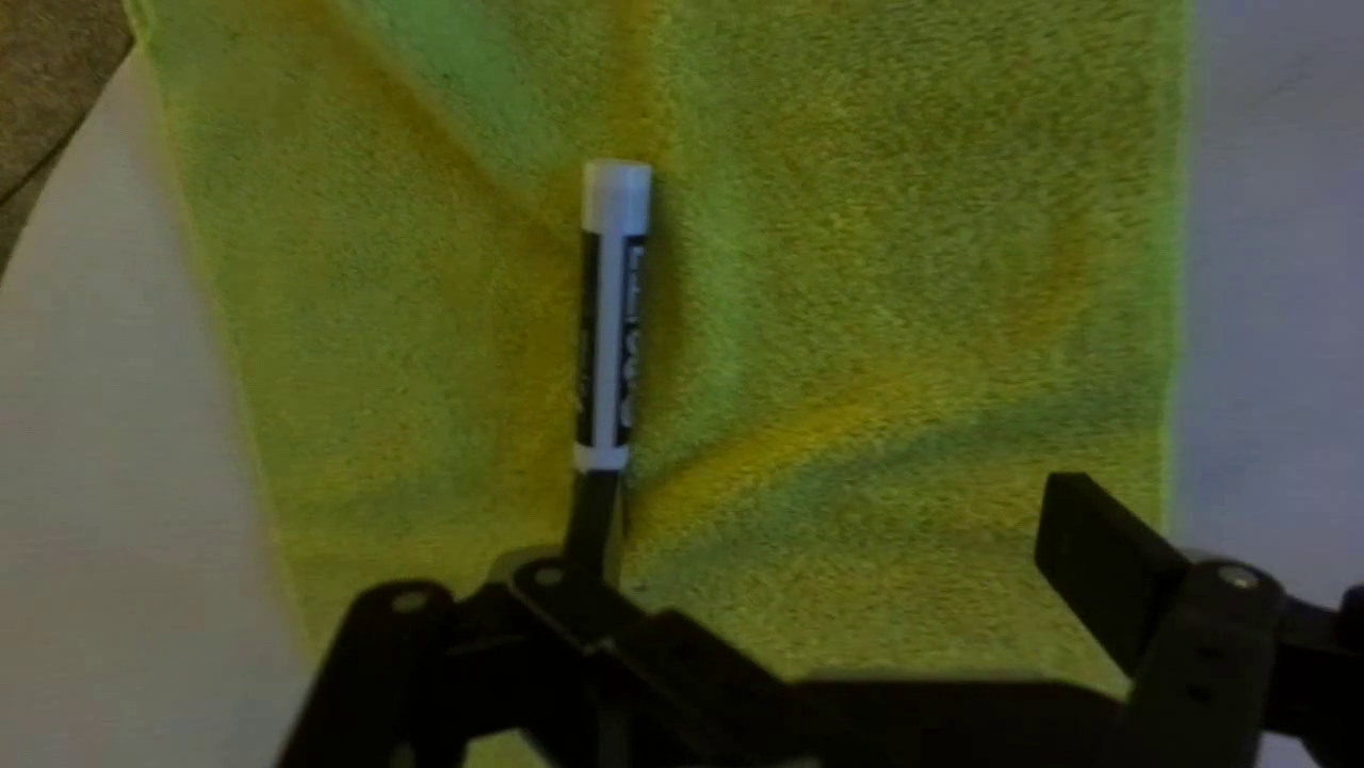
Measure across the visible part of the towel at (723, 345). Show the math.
Real size ≈ 31.8 cm
Endpoints: (225, 345), (1174, 345)
Apparent size = 1174 - 225 = 949 px
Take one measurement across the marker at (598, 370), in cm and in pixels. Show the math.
Real size ≈ 1.7 cm
Endpoints: (579, 369), (636, 372)
Apparent size = √((636 - 579)² + (372 - 369)²) = 57 px
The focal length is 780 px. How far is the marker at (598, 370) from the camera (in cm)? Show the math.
Distance = focal length × real size / apparent size = 780 × 1.7 / 57 = 23.3 cm
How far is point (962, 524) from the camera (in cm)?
22.9
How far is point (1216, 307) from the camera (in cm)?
19.1
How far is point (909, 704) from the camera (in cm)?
9.1
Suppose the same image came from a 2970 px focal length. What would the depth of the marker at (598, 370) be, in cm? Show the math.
Distance = focal length × real size / apparent size = 2970 × 1.7 / 57 = 88.6 cm
